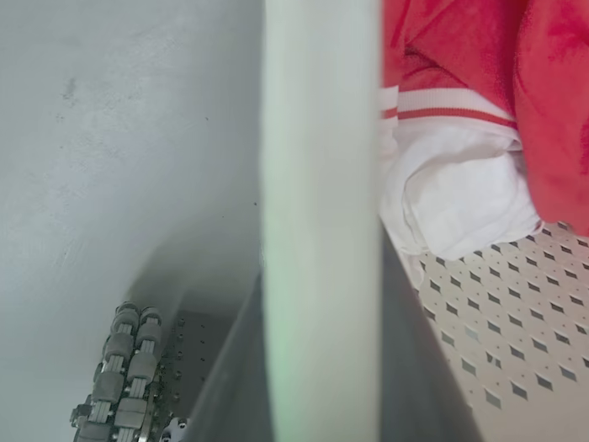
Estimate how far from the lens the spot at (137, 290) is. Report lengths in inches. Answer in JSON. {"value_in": 19.0}
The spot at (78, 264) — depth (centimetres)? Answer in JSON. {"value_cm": 46.2}
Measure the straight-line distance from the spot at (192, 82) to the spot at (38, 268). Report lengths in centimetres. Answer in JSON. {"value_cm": 25.1}
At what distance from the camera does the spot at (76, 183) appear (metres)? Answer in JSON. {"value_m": 0.424}
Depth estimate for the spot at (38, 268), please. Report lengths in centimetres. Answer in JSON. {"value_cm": 45.6}
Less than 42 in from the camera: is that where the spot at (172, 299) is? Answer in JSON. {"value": true}
